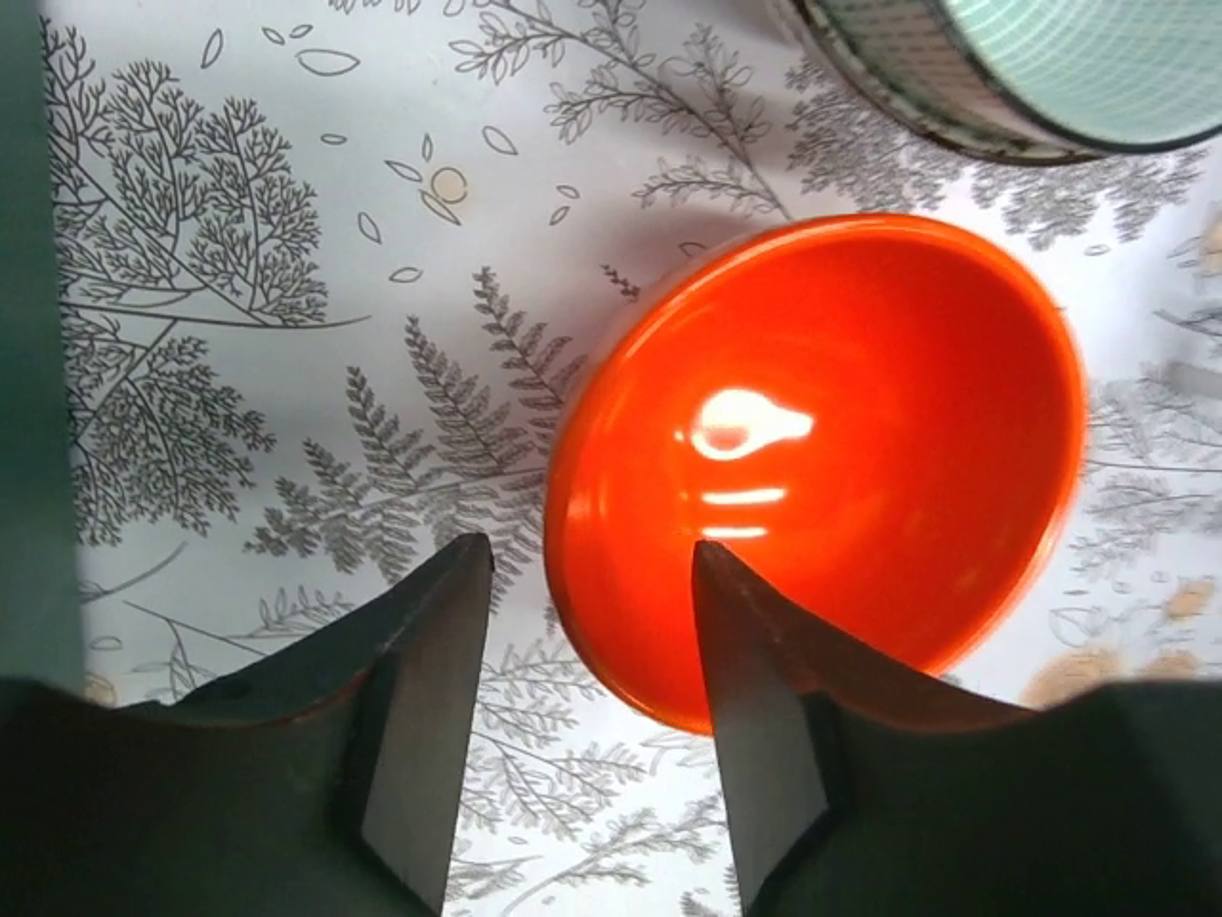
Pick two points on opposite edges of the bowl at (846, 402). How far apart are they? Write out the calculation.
Physical size ~ 10.6 cm
Opposite edges: (545, 531), (1081, 392)
Size in the image = sqrt((1081 - 545)**2 + (531 - 392)**2) = 554 px
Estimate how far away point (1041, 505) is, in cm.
15.5
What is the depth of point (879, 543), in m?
0.177
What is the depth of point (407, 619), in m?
0.098
